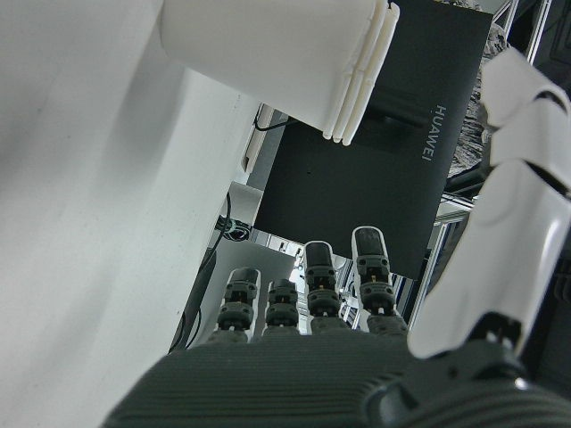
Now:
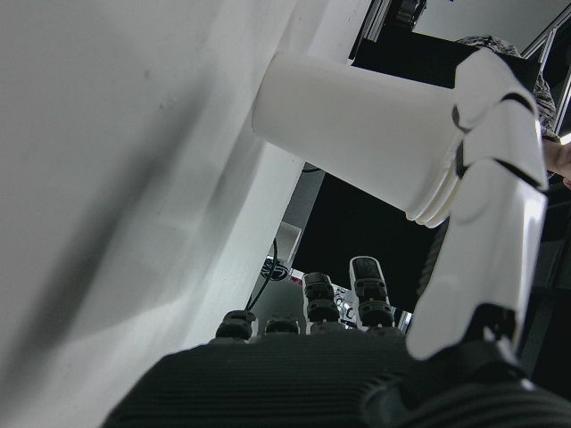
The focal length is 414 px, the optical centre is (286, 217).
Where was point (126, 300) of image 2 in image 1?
[12, 202]
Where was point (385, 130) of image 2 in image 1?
[289, 39]
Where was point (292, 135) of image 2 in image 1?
[201, 53]
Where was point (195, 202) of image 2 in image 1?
[95, 115]
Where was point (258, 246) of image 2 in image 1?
[205, 195]
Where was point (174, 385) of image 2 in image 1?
on the gripper
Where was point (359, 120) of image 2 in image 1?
[263, 31]
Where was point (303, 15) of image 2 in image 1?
out of view
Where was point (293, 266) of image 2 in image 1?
[256, 226]
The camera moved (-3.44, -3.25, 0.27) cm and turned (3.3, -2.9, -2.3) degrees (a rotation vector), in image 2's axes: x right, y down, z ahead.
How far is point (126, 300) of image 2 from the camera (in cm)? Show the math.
Same point in image 1: (12, 202)
Lens distortion: small
With the camera's turn undone = (12, 202) rotated by (-3.3, 2.9, 2.3) degrees = (42, 216)
Shift in x = 42 - 126 = -84 px
Pixels from centre = 42 - 286 = -244 px
Depth = (focal length · move right - pixels from centre · move ahead) / shift = (414 · (-3.44) - (-244) · 0.27) / (-84) = (-1424.16 - (-65.88)) / (-84) = -1358.28 / (-84) = 16.2 cm
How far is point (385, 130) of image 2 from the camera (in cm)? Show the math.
Same point in image 1: (289, 39)
Lens distortion: small
With the camera's turn undone = (289, 39) rotated by (-3.3, 2.9, 2.3) degrees = (316, 67)
Shift in x = 316 - 385 = -69 px
Pixels from centre = 316 - 286 = 30 px
Depth = (focal length · move right - pixels from centre · move ahead) / shift = (414 · (-3.44) - 30 · 0.27) / (-69) = (-1424.16 - 8.1) / (-69) = -1432.26 / (-69) = 20.8 cm
